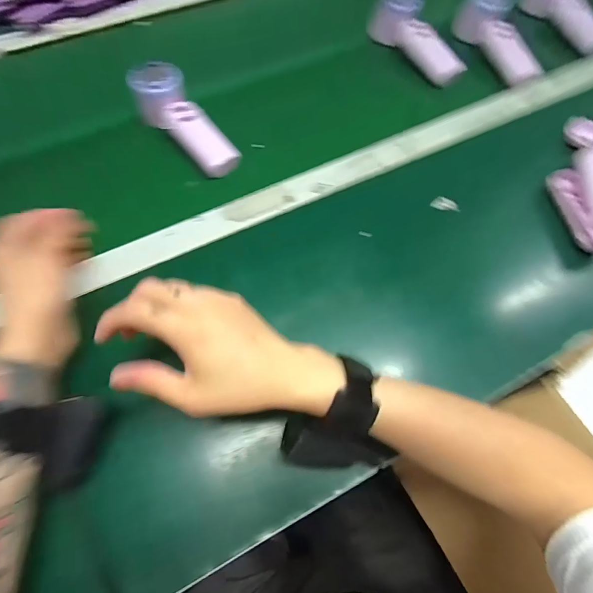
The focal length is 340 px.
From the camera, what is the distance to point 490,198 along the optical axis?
62.8cm

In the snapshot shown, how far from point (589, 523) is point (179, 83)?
1.934 ft

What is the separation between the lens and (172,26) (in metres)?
0.587

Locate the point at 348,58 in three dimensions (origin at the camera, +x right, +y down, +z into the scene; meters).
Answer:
(0.080, -0.377, 0.590)

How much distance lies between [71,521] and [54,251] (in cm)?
23.1

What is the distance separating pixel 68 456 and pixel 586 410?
3.338 feet

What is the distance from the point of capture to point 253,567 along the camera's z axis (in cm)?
40.9

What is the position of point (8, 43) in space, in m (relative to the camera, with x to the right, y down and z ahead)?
(-0.428, -0.371, 0.520)

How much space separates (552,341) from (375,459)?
0.458 metres

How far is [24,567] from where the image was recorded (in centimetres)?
23.5

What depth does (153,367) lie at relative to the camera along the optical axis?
242 millimetres

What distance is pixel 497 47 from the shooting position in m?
0.564

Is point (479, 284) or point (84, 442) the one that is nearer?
point (84, 442)

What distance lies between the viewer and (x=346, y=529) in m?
0.436

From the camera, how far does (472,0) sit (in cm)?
56.0

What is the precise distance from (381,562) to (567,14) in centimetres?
85.9

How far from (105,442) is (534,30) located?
89.0cm

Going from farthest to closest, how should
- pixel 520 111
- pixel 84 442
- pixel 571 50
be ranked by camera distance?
pixel 571 50 > pixel 520 111 > pixel 84 442

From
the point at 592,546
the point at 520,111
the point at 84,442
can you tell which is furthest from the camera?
the point at 520,111

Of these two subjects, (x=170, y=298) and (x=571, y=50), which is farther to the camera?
(x=571, y=50)

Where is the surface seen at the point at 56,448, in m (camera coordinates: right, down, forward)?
(-0.197, 0.126, 0.263)

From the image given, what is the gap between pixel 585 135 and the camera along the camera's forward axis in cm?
50.6

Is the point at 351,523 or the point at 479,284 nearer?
the point at 351,523
